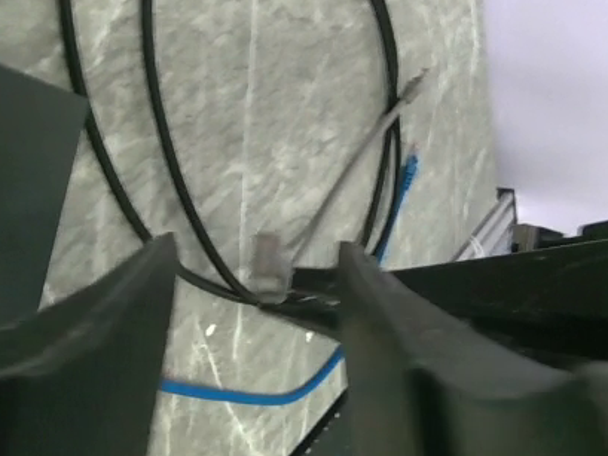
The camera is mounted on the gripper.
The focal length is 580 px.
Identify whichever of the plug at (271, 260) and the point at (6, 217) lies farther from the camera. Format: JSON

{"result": "plug at (271, 260)"}

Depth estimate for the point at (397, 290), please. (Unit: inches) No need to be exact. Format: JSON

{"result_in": 4}

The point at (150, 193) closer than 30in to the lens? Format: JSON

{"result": true}

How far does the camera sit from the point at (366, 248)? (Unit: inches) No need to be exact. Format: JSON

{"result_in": 19}

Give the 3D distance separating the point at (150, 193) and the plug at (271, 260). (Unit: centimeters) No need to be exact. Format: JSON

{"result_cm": 11}

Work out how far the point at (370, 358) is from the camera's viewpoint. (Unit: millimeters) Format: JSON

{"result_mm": 95}

